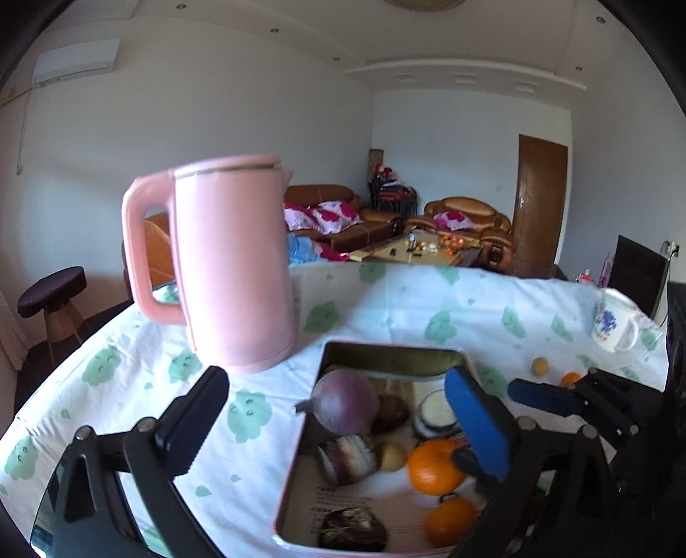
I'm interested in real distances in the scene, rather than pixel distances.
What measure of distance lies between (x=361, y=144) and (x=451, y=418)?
4.570 meters

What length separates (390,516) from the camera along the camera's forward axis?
0.439ft

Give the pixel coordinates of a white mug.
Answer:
(613, 321)

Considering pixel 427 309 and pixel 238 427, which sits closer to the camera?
pixel 238 427

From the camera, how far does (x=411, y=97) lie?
346.4 cm

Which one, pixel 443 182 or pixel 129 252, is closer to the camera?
pixel 129 252

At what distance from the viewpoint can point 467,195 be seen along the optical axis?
3609mm

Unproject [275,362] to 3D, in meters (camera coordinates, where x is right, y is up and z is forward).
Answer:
(-0.069, -0.080, 0.292)

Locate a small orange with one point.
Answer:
(570, 378)

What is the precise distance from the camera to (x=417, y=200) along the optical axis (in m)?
4.102

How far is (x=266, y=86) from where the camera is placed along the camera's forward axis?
7.251ft

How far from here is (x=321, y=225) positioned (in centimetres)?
255.1

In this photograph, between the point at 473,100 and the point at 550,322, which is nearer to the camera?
the point at 550,322

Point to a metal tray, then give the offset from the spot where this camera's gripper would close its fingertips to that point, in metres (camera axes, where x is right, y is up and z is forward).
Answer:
(395,350), offset (0.062, -0.023, 0.130)

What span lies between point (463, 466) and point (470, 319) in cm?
31.1

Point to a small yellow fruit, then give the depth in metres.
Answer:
[540, 367], 0.251 metres

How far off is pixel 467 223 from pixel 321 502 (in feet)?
11.845

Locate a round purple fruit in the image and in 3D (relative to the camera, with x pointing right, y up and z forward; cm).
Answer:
(345,401), at (0.7, -7.3, 16.6)

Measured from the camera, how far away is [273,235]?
25.9cm

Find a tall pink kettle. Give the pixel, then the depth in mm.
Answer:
[236, 265], 239 mm

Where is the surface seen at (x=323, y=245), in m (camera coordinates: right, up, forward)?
(-0.079, 0.314, 1.686)

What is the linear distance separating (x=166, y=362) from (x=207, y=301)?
11.5 centimetres

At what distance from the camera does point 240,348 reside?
0.876 ft
